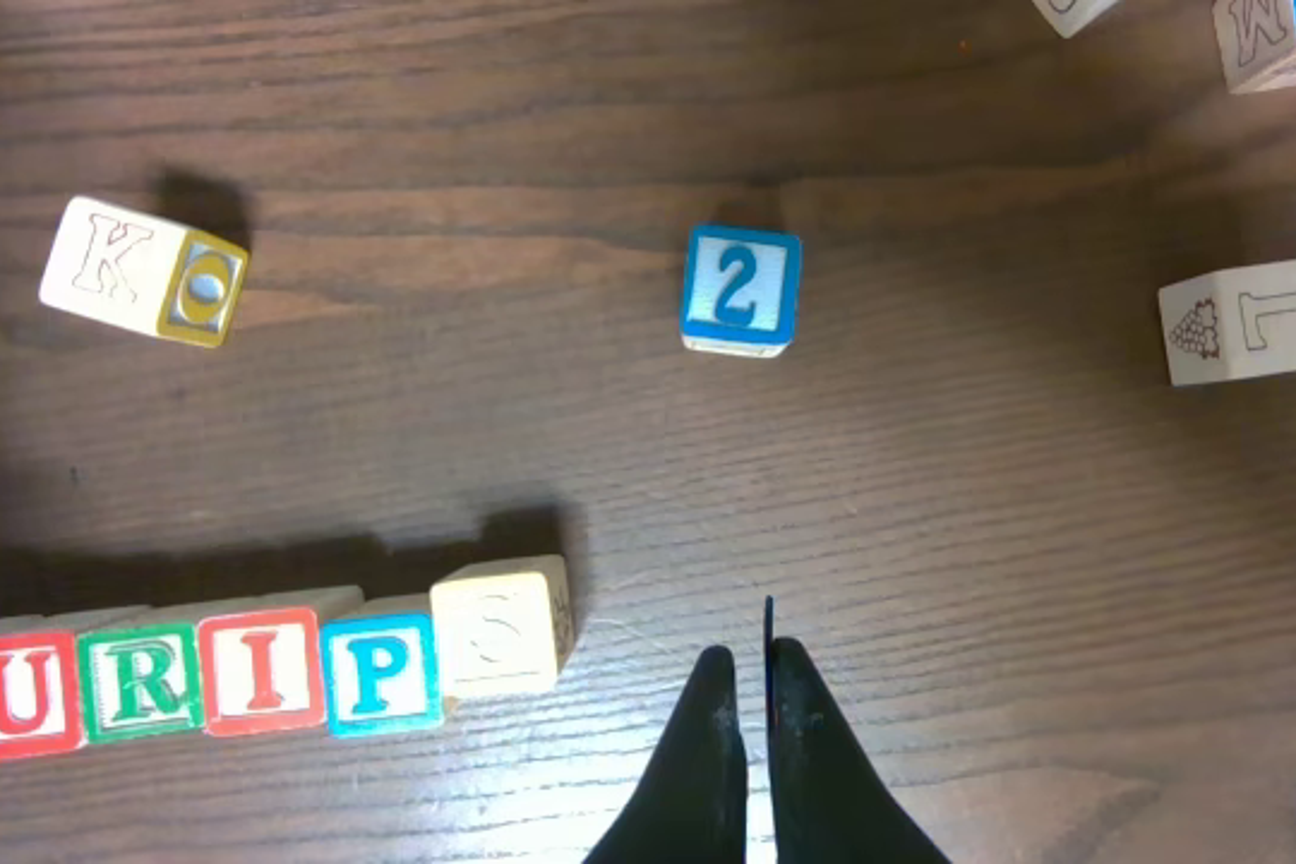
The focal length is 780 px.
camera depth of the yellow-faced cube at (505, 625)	20 centimetres.
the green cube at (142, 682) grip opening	3 centimetres.
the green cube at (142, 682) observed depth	20 centimetres.
